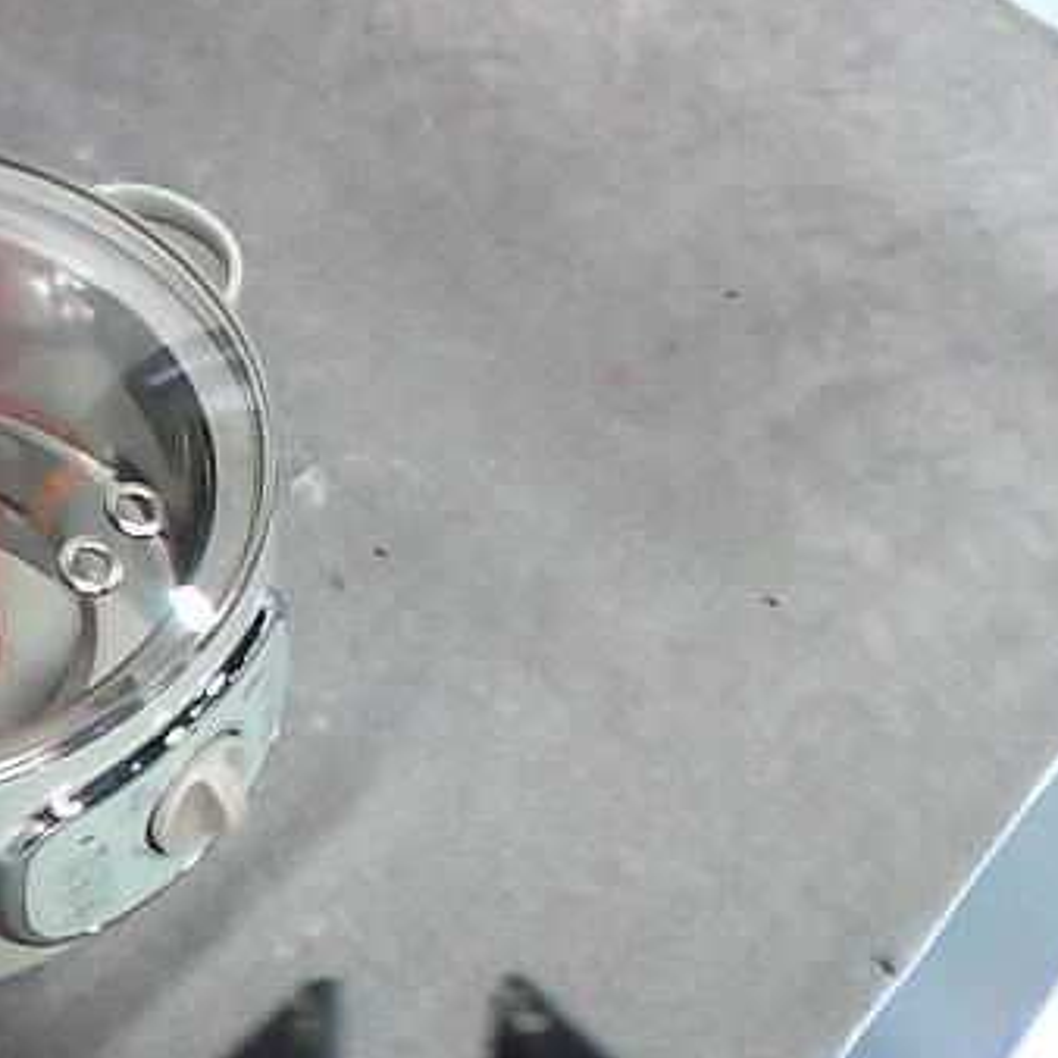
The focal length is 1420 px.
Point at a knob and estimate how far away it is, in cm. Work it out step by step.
Position in the image: (201, 799)
Edges: (157, 849), (245, 760)
Size in the image = sqrt((245 - 157)^2 + (849 - 760)^2) = 125 px
Actual size: about 3.6 cm
Distance = focal length * actual size / size in the image = 1420 * 3.6 / 125 = 40.9 cm
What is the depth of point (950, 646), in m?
0.588
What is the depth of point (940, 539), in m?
0.620
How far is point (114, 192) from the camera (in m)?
0.475
